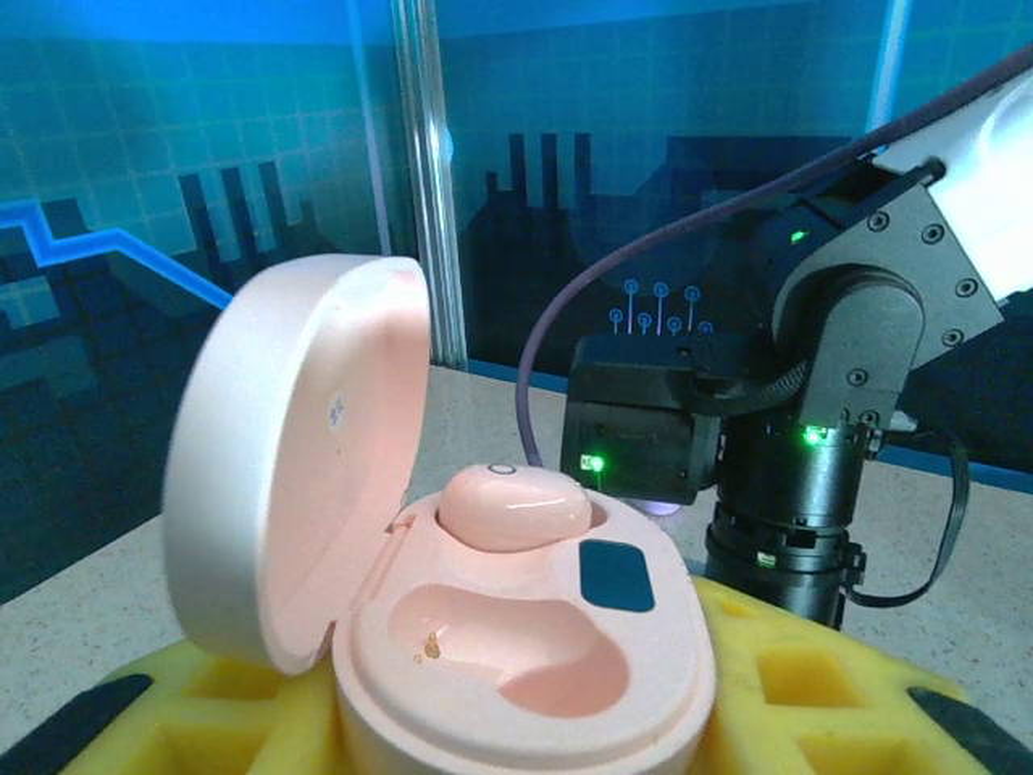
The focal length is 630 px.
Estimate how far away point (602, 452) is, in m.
0.259
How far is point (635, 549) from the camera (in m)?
0.085
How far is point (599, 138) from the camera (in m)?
0.689
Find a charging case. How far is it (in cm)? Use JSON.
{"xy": [560, 657], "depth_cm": 7.0}
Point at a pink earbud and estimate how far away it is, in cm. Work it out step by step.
Position in the image: (496, 507)
Opposite edges: (439, 507), (591, 507)
Span in the image = 591 − 439 = 152 px
Physical span ≈ 2.1 cm
Distance = focal length × physical span ÷ span in the image = 630 × 2.1 ÷ 152 = 8.7 cm
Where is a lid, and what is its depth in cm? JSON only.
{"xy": [281, 573], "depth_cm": 6.6}
